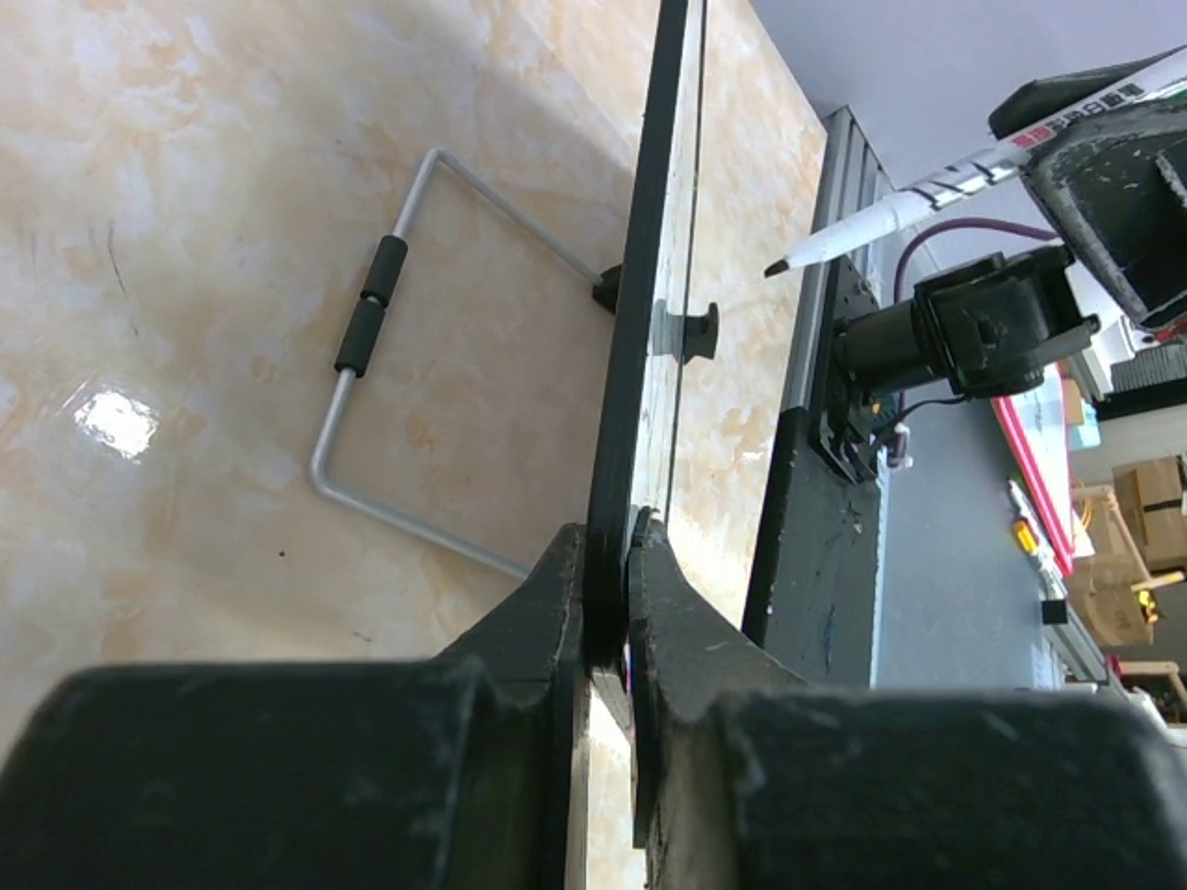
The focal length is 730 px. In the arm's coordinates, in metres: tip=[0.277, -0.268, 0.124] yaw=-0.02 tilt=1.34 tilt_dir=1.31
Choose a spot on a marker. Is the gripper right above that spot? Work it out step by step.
Marker: at (904, 208)
Going straight down, the gripper lands at: (353, 599)
Offset right in the image: about 0.056 m
Offset up in the image: about 0.087 m
Image right, in the arm's axes = (cos(yaw), sin(yaw)) = (cos(-0.02), sin(-0.02)) = (1.000, -0.020)
Image up, in the arm's axes = (-sin(yaw), cos(yaw)) = (0.020, 1.000)
Move = offset right * image right + offset up * image up = 0.056 * (1.000, -0.020) + 0.087 * (0.020, 1.000) = (0.058, 0.086) m
Target = tip + move = (0.277, -0.268) + (0.058, 0.086) = (0.335, -0.182) m
Distance to move = sqrt(0.058^2 + 0.086^2) = 0.104 m
Lined up (within 0.02 m)? 0.104 >= 0.02, so no
